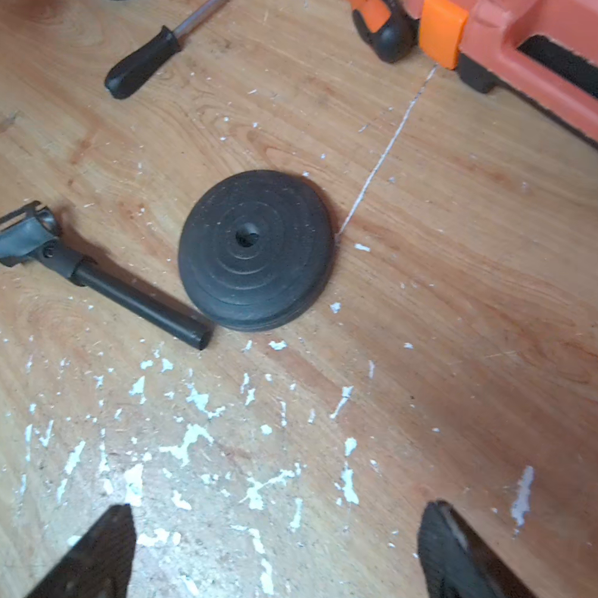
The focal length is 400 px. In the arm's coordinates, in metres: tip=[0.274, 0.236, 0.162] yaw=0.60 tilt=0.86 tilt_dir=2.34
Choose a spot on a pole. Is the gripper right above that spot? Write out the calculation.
Pole: pixel (142, 301)
Spot straight below the gripper: (333, 493)
Error right in the picture ≈ -0.126 m
Error up in the picture ≈ 0.113 m
Picture right, in the arm's axes = (cos(yaw), sin(yaw)) = (cos(0.60), sin(0.60)) = (0.825, 0.565)
Picture up, in the arm's axes = (-sin(yaw), cos(yaw)) = (-0.565, 0.825)
Move = error right × picture right + error up × picture up = -0.126 × (0.825, 0.565) + 0.113 × (-0.565, 0.825) = (-0.168, 0.022) m
Target = tip + move = (0.274, 0.236) + (-0.168, 0.022) = (0.106, 0.258) m
Length of the move = √((-0.168)² + 0.022²) = 0.169 m
Lined up (within 0.02 m)? 0.169 ≥ 0.02, so no
